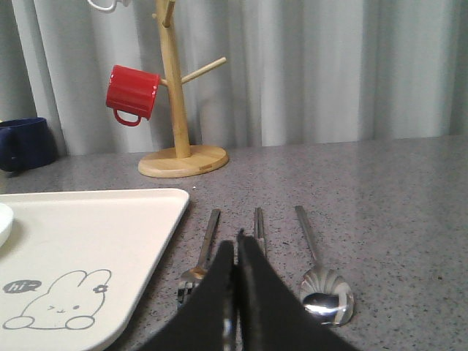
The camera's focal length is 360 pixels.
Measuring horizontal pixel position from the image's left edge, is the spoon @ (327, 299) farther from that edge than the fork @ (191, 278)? yes
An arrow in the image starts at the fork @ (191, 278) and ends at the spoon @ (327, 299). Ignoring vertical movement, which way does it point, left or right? right
